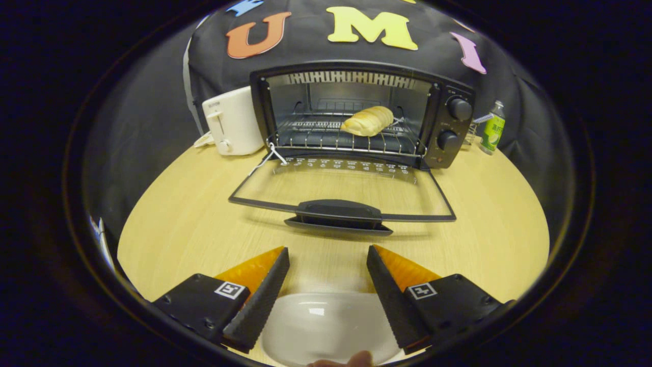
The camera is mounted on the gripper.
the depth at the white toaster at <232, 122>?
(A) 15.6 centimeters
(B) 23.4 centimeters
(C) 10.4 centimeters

B

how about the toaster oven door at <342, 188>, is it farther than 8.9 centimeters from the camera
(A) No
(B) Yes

B

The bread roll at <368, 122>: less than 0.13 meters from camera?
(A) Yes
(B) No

B

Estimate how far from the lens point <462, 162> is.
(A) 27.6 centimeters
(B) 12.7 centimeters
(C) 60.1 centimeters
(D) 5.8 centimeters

A

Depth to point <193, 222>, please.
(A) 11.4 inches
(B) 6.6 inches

B

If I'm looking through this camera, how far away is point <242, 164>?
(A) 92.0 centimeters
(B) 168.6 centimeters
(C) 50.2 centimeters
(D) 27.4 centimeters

D

